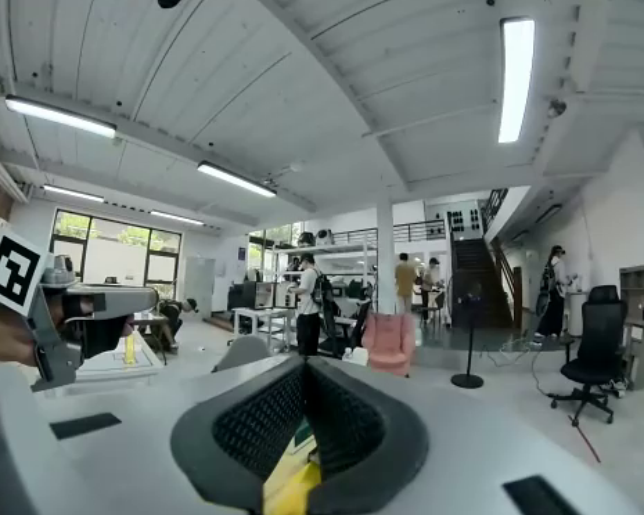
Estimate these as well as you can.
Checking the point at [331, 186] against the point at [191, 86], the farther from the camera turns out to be the point at [331, 186].
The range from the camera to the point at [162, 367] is 0.81m.
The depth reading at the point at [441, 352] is 2.75m.
